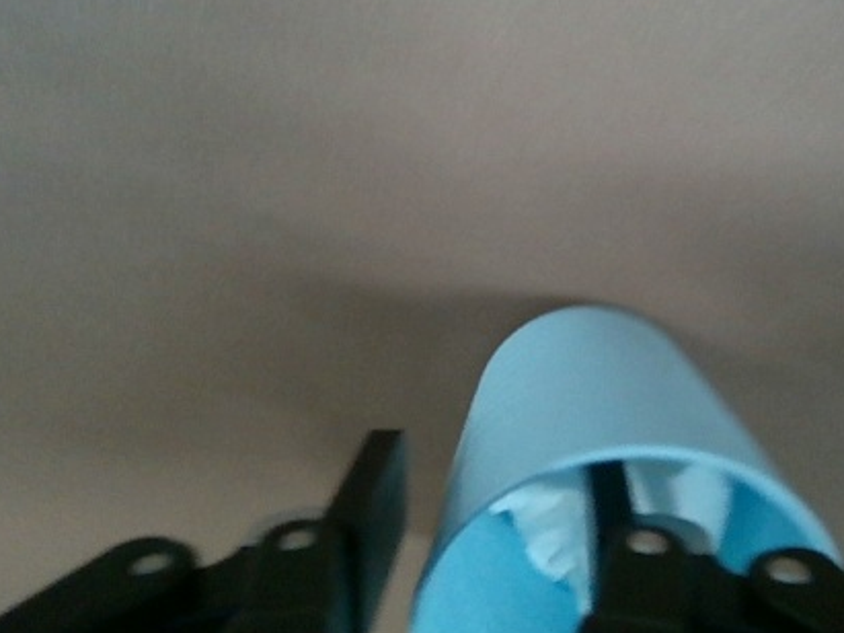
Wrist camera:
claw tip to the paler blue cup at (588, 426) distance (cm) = 4.1
